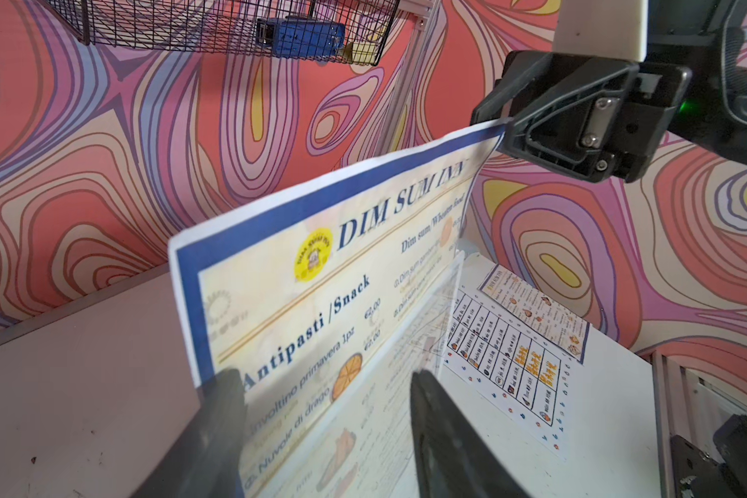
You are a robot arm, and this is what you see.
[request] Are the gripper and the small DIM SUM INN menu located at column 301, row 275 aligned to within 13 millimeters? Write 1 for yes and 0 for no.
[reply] 0
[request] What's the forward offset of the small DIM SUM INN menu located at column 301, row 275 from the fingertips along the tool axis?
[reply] Still 1.6 centimeters.
